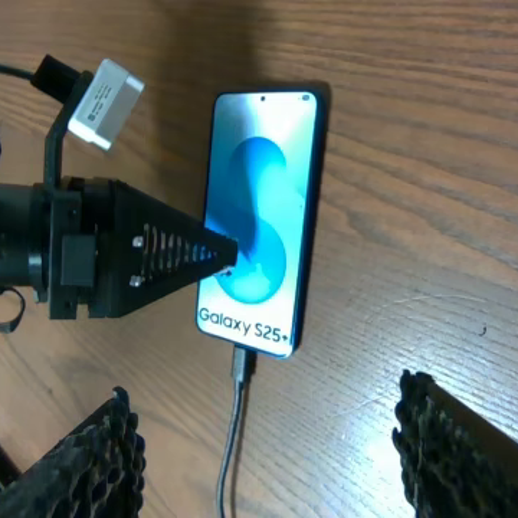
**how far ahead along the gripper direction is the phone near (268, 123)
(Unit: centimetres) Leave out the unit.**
21.4

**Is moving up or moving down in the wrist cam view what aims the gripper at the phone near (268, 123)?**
up

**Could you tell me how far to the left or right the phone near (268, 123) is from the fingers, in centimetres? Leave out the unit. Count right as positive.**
0.7

